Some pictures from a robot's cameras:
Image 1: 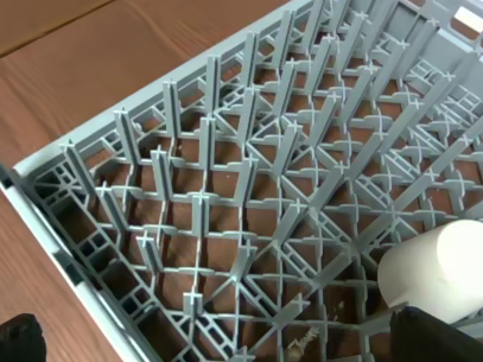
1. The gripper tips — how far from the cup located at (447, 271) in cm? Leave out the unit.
23.8
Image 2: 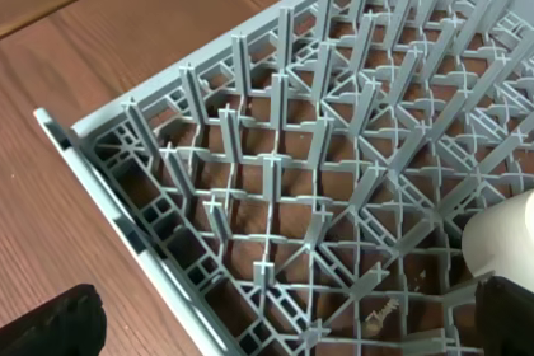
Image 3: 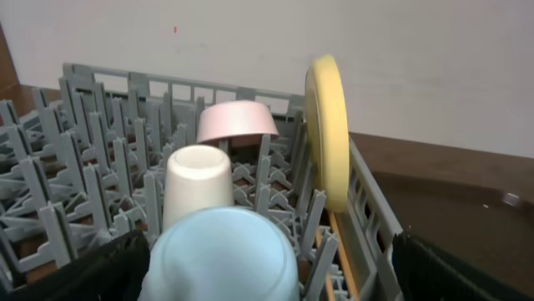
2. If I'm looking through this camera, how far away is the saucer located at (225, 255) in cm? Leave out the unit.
17.6
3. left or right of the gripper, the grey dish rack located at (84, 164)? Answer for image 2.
left
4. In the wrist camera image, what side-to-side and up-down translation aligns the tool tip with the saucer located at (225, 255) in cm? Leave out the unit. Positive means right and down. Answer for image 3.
(-2.8, 6.6)
